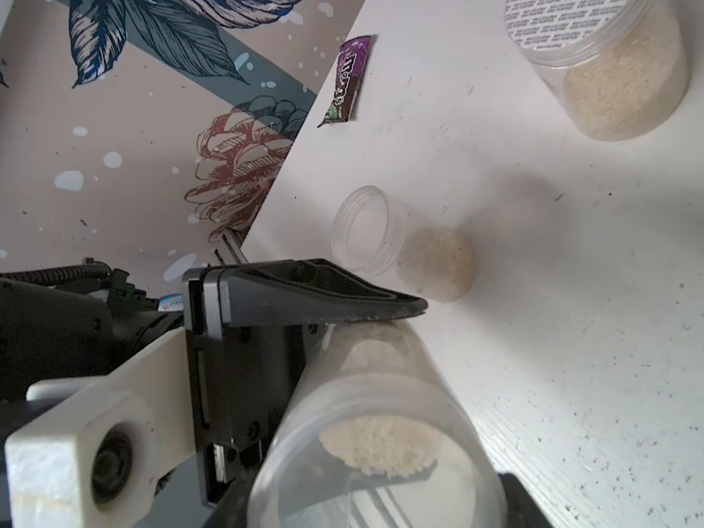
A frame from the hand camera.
How far is the wider jar @ x=593, y=26 laterally from where the fingertips are? Tell me briefly.

Should be 5 in right.

Distance the end effector must still advance to draw even with the wider jar @ x=593, y=26? Tell me briefly.

Approx. 7 in.

Up or down, and how much, to bring the fingers in line with the wider jar @ x=593, y=26 in the wrist camera picture? Tell me briefly.

4 in up in the tool frame.

